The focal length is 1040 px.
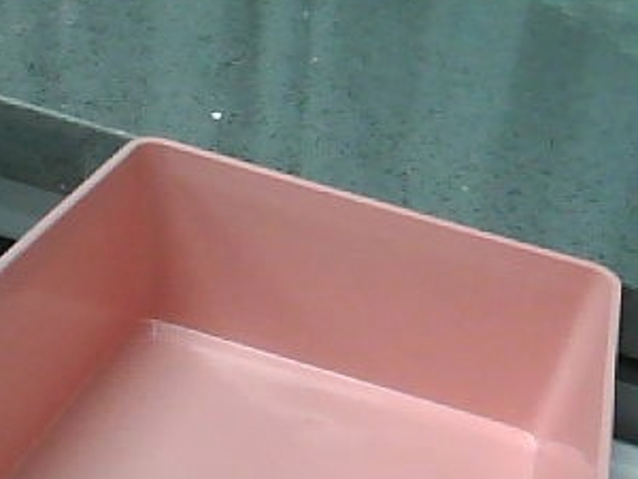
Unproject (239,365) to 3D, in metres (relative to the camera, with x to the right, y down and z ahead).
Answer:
(-0.041, 0.064, 0.536)

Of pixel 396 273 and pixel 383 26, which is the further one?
pixel 383 26

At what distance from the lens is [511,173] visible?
57.6 centimetres

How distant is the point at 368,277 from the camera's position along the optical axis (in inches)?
20.03

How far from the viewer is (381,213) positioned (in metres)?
0.491

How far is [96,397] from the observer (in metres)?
0.498

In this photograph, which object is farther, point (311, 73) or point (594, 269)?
point (311, 73)

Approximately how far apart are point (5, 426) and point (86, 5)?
324 mm

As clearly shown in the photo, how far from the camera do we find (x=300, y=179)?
0.500 metres

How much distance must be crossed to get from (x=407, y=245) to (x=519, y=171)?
0.119 metres

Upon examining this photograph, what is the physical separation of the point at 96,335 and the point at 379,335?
0.136m

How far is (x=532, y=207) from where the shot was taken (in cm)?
54.4

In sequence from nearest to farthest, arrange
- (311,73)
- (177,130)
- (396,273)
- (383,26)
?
1. (396,273)
2. (177,130)
3. (311,73)
4. (383,26)

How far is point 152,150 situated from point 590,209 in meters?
0.230

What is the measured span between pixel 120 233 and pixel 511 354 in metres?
0.197

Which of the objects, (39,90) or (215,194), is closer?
(215,194)

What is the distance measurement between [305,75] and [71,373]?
0.818 ft

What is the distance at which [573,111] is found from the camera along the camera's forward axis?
2.203ft

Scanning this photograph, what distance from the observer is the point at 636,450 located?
0.531m

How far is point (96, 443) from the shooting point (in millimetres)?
471

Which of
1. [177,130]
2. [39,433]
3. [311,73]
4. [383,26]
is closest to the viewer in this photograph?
[39,433]

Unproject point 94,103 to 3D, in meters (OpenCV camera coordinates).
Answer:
(-0.114, -0.069, 0.555)

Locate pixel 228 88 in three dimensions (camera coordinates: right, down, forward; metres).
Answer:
(-0.050, -0.085, 0.607)
